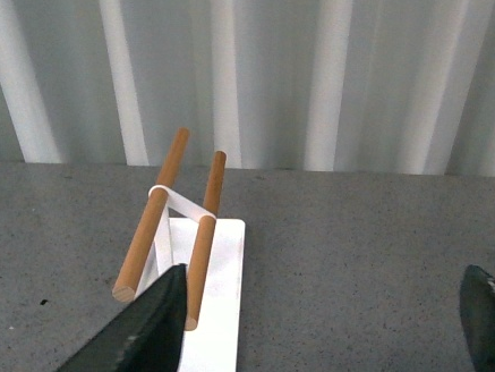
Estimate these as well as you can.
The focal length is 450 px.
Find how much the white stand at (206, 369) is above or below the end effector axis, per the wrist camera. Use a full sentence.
In the gripper's own frame, the white stand at (206, 369)'s up/down displacement from the approach line is 10.4 inches down.

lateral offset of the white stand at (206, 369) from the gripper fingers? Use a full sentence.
The lateral shift required before the jaws line up with the white stand at (206, 369) is 2.8 inches left.

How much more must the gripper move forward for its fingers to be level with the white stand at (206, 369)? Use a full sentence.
Along the tool axis, the white stand at (206, 369) sits beyond the tool tip by 7.2 inches.

